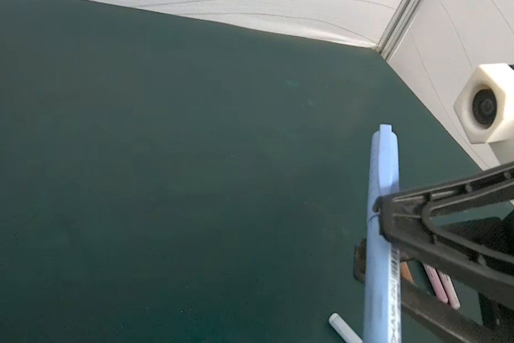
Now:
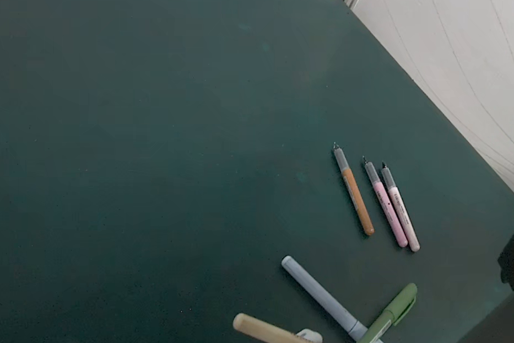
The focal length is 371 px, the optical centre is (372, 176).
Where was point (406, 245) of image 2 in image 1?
[447, 302]
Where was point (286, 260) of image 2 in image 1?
[333, 318]
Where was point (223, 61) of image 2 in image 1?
[273, 117]
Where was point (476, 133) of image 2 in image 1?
hidden
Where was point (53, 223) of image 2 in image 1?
[127, 278]
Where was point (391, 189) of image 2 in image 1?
hidden
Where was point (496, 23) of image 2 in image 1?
out of view
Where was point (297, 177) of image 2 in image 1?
[341, 231]
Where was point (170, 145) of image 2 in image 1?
[228, 200]
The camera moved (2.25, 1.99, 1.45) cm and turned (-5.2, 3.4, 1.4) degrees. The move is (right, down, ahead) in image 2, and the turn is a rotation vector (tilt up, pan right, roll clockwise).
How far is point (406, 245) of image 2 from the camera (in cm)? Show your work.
Match in image 1: (447, 302)
Lens distortion: small, but non-square pixels can throw off triangulation
Depth: about 41.7 cm
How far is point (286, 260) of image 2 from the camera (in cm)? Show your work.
Match in image 1: (333, 318)
Lens distortion: small, but non-square pixels can throw off triangulation
Depth: about 31.9 cm
